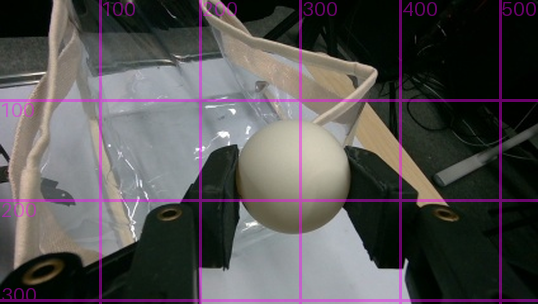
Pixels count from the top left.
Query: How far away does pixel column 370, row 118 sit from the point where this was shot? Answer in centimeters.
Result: 49.7
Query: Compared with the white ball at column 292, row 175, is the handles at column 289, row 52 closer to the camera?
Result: no
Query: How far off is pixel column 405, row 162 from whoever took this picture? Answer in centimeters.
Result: 46.3
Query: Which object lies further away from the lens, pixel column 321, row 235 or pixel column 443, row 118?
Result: pixel column 443, row 118
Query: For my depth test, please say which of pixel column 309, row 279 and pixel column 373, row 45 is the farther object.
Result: pixel column 373, row 45
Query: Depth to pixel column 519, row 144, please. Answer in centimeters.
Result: 139.1
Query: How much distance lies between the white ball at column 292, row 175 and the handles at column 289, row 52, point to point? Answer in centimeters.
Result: 15.4
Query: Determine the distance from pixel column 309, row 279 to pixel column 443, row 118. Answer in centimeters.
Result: 160.3
